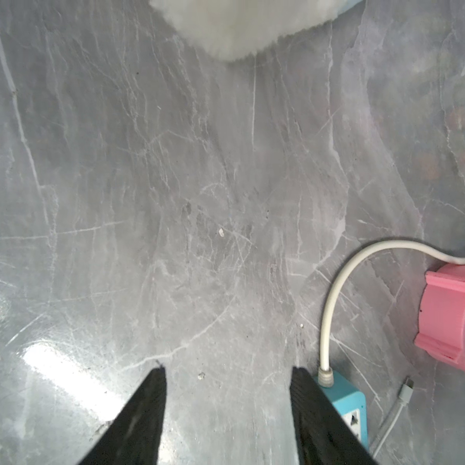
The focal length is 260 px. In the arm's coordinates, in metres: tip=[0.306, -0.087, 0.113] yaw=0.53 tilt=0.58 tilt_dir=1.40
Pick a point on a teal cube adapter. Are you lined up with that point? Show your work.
Teal cube adapter: at (350, 409)
Going straight down, the gripper lands at: (179, 303)
Error right in the image ≈ 0.021 m
Error up in the image ≈ 0.005 m (as if seen from straight overhead; perspective puts the point's pixel below the landing spot)
Image right, in the arm's axes = (cos(yaw), sin(yaw)) = (cos(0.53), sin(0.53)) = (0.863, 0.506)
Image up, in the arm's axes = (-sin(yaw), cos(yaw)) = (-0.506, 0.863)
Move = error right · image right + error up · image up = 0.021 · (0.863, 0.506) + 0.005 · (-0.506, 0.863) = (0.016, 0.015) m
Goal = tip + move = (0.306, -0.087) + (0.016, 0.015) = (0.322, -0.072) m
Length of the move = √(0.016² + 0.015²) = 0.022 m
Lined up (within 0.02 m)? 0.022 ≥ 0.02, so no
